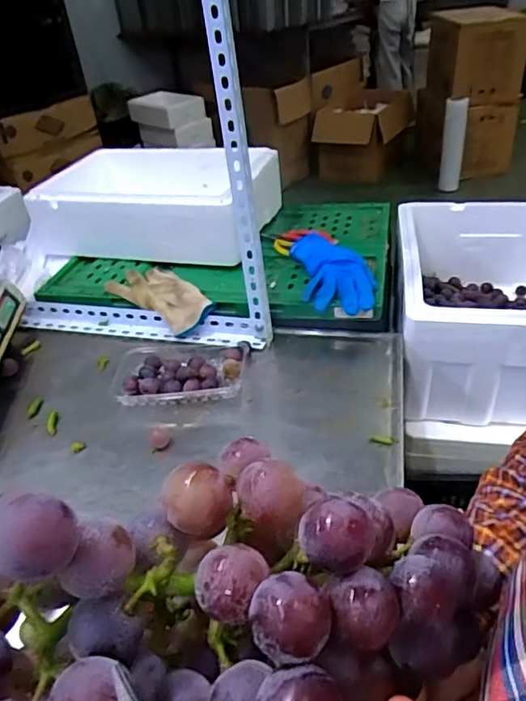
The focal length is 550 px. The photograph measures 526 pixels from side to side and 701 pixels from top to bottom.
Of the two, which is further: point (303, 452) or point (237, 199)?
point (237, 199)

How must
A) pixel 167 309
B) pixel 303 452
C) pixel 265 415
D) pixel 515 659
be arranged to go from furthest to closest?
pixel 167 309 → pixel 265 415 → pixel 303 452 → pixel 515 659

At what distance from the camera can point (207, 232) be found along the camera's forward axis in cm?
89.2

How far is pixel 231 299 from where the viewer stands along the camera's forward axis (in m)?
0.855

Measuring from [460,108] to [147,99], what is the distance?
1.422 metres

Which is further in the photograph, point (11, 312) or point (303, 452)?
point (11, 312)

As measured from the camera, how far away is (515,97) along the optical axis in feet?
7.495

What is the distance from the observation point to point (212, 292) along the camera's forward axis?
877 millimetres

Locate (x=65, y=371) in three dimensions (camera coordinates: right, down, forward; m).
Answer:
(-0.295, 0.032, 0.817)

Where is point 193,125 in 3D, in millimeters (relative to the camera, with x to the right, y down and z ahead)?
(-333, -1072, 2597)

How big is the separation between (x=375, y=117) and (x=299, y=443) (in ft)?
7.611

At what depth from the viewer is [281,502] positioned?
202 mm

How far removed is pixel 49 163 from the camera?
264.9 cm

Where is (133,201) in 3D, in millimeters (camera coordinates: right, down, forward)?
(-211, -241, 886)

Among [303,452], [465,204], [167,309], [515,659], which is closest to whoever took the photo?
[515,659]

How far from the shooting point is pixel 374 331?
2.664ft

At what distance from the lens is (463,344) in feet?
2.531

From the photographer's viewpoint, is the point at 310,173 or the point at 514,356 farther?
the point at 310,173

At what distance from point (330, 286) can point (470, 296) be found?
371 millimetres

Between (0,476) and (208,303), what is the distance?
14.57 inches

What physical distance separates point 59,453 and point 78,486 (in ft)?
0.223

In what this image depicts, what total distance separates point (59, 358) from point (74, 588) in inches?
28.39

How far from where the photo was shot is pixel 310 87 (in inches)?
102.50
